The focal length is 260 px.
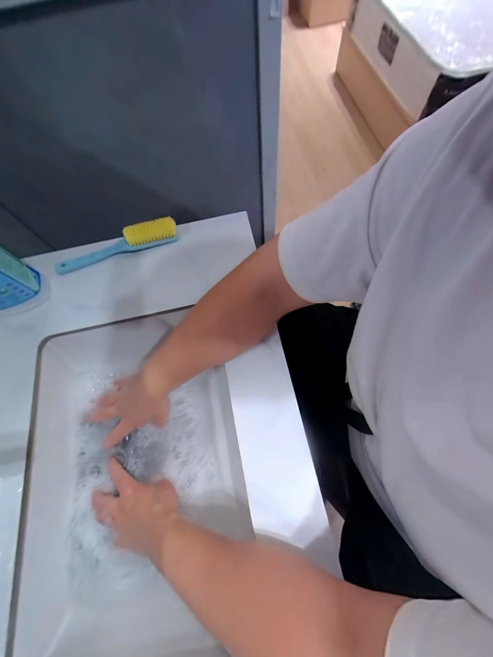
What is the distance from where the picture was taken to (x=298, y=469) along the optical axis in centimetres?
34.4

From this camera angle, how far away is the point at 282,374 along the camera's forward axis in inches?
15.28

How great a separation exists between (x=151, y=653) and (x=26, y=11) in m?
0.828

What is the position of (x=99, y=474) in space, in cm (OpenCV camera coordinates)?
(-24.3, 24.1, 43.2)

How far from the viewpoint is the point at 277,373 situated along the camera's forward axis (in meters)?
0.389

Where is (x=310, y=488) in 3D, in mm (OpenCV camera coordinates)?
(82, 205, 334)

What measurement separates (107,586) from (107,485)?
0.126 metres

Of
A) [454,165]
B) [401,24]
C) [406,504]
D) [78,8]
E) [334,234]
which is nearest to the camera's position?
[454,165]

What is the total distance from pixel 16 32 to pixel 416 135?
0.564 metres

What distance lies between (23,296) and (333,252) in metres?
0.483

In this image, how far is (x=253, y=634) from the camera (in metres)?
0.236

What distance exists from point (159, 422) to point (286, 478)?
0.237 m

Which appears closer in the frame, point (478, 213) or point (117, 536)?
point (478, 213)

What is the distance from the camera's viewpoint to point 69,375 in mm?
464

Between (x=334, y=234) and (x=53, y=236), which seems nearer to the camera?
(x=334, y=234)

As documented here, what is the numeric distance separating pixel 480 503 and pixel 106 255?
582mm

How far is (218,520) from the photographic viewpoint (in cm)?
39.5

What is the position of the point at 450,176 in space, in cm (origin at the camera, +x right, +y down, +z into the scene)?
(13.9, -10.4, 17.8)

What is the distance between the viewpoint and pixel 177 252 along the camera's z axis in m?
0.476

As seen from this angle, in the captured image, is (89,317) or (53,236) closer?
(89,317)

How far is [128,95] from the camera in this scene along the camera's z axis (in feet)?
1.580

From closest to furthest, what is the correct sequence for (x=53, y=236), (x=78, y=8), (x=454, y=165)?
(x=454, y=165), (x=78, y=8), (x=53, y=236)

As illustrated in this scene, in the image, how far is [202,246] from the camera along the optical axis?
0.483 metres
